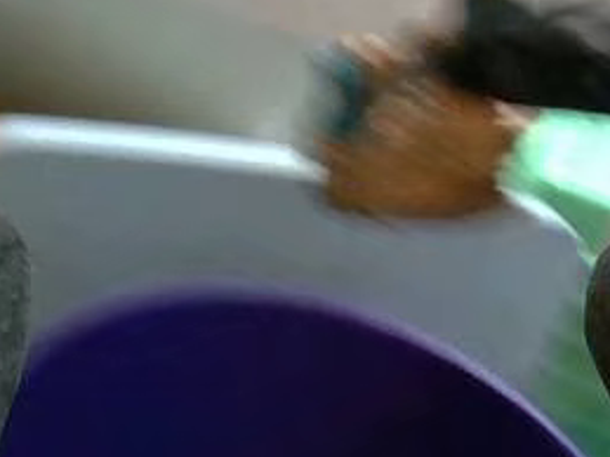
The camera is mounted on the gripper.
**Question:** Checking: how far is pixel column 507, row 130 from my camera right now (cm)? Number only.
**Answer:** 30.2

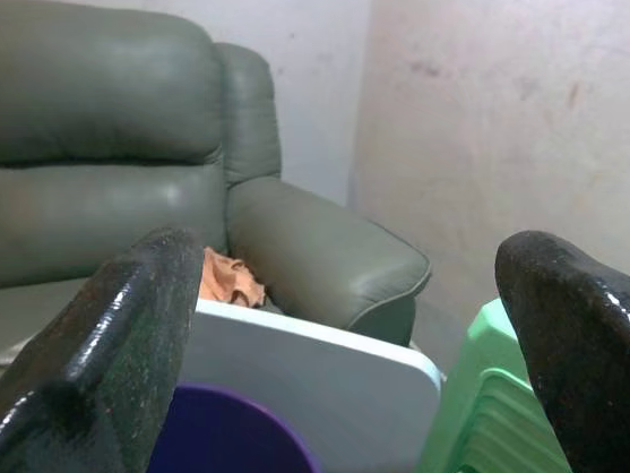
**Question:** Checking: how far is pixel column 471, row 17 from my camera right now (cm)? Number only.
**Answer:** 101.3

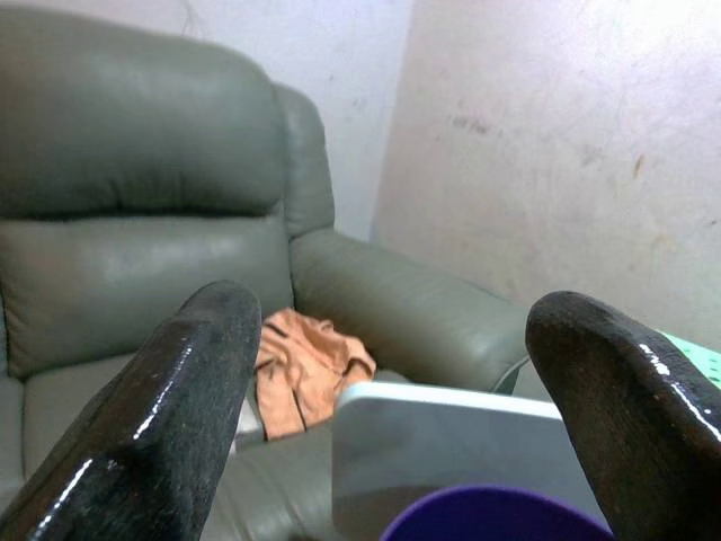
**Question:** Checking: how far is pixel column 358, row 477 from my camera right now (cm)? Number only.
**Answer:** 47.4

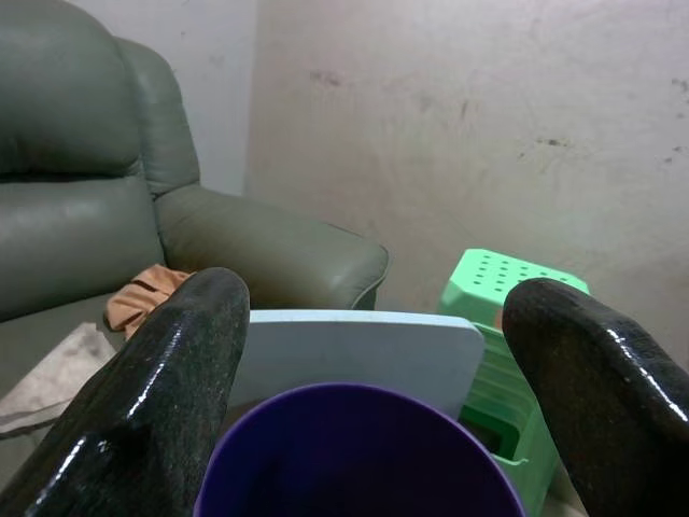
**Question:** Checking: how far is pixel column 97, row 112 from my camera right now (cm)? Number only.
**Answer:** 85.2

